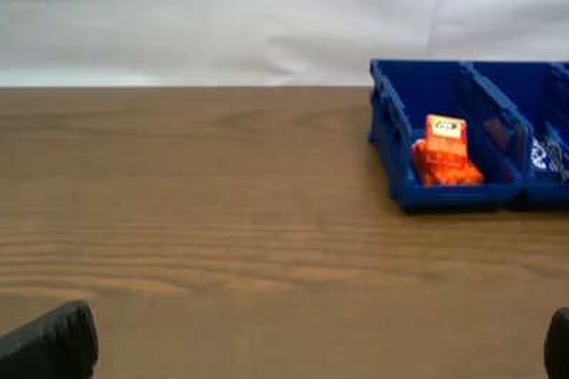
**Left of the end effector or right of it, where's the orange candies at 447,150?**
right

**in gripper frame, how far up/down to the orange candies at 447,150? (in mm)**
96 down

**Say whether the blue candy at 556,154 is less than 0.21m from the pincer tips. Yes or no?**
no

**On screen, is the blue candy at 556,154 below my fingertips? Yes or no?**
no

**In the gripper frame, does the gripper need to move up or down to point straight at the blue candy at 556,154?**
down

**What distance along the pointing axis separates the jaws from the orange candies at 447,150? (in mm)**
300

